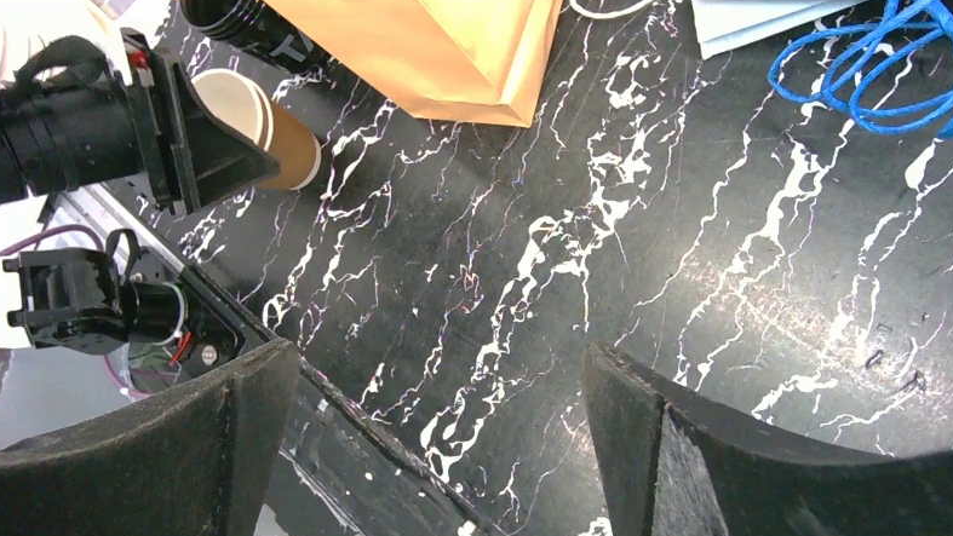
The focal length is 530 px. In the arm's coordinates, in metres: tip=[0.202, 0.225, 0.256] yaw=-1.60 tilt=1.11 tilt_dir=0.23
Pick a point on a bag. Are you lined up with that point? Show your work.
Bag: at (449, 50)
Spot straight below the gripper: (607, 368)
Error right in the picture ≈ -0.054 m
Error up in the picture ≈ 0.180 m
Picture right, in the arm's axes = (cos(yaw), sin(yaw)) = (cos(-1.60), sin(-1.60)) = (-0.029, -1.000)
Picture up, in the arm's axes = (-sin(yaw), cos(yaw)) = (1.000, -0.029)
Move = error right × picture right + error up × picture up = -0.054 × (-0.029, -1.000) + 0.180 × (1.000, -0.029) = (0.182, 0.049) m
Goal = tip + move = (0.202, 0.225) + (0.182, 0.049) = (0.384, 0.274) m
Distance to move = √(0.182² + 0.049²) = 0.188 m
Lined up (within 0.02 m)? 0.188 ≥ 0.02, so no
